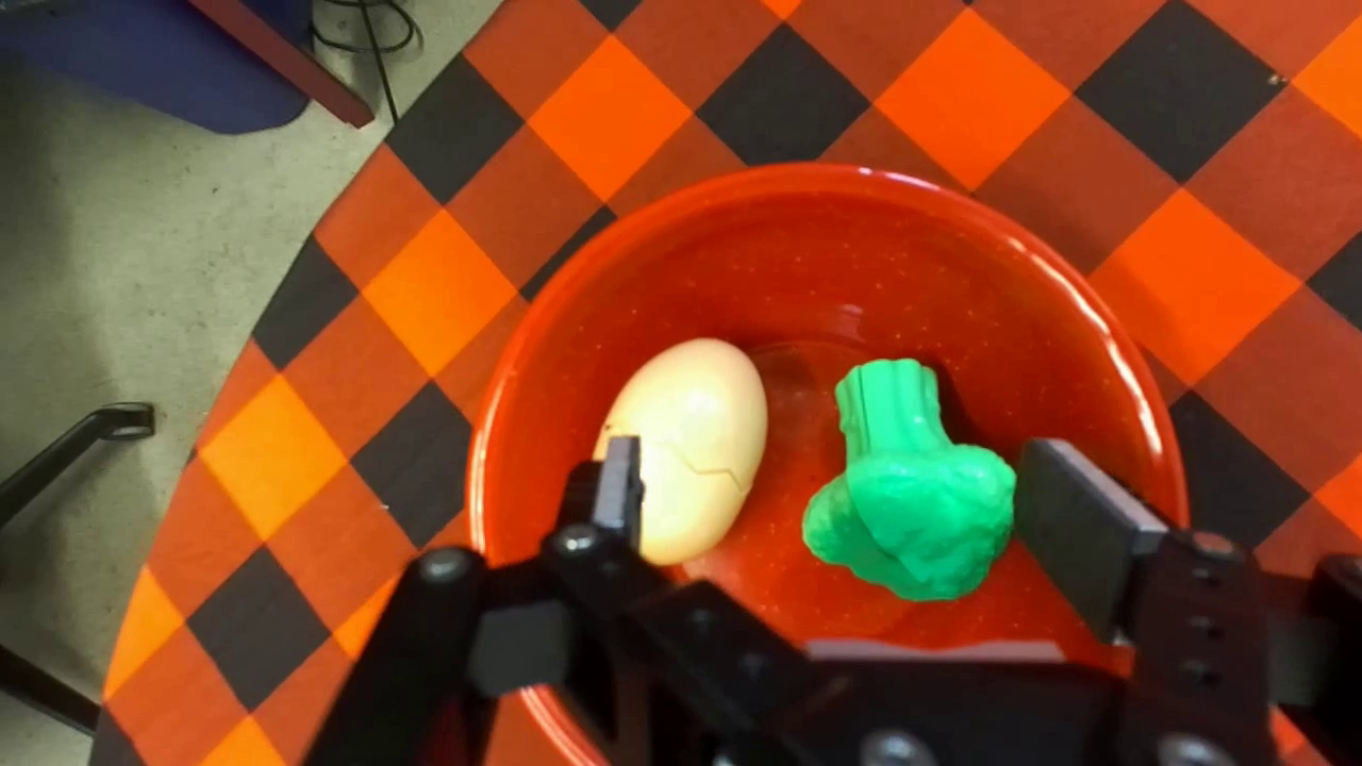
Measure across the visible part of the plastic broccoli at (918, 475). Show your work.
Physical size ≈ 5.0 cm
Endpoints: (891, 588), (938, 398)
Size in pixels = √((938 - 891)² + (588 - 398)²) = 196 px
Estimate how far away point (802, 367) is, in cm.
23.1
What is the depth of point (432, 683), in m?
0.090
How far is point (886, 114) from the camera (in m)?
0.237
